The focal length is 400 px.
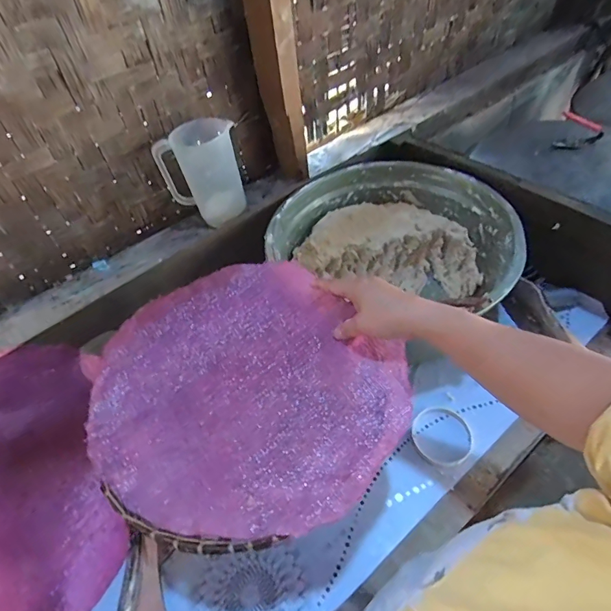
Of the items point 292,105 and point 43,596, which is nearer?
point 43,596

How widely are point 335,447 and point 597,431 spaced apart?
0.721 feet

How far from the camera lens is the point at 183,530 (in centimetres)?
36.9

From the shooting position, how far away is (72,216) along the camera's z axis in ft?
2.389

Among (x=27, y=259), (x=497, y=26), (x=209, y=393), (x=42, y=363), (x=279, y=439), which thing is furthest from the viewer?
(x=497, y=26)

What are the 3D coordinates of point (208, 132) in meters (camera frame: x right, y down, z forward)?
(-0.190, -0.338, 0.777)

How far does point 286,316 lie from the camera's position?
0.515 metres

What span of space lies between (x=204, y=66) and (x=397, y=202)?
0.447m

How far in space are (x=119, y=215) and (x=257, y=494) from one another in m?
0.627

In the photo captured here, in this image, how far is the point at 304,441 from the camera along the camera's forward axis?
0.410 meters

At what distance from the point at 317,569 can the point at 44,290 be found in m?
0.692

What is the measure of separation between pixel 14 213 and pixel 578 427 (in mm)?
832

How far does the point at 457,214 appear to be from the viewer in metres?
0.779

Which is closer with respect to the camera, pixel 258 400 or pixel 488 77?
pixel 258 400

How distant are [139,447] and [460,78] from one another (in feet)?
4.315

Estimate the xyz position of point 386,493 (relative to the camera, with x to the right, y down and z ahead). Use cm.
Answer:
(11.4, 26.5, 55.9)

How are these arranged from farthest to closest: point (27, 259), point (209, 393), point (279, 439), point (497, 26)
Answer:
1. point (497, 26)
2. point (27, 259)
3. point (209, 393)
4. point (279, 439)

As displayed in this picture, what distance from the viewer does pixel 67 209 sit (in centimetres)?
71.2

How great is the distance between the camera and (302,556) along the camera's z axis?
52.5cm

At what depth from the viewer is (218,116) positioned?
0.766 meters

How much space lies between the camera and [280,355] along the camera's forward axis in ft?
1.585

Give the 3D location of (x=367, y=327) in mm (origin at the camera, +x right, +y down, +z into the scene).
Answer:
(66, 23, 421)

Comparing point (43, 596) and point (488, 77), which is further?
point (488, 77)
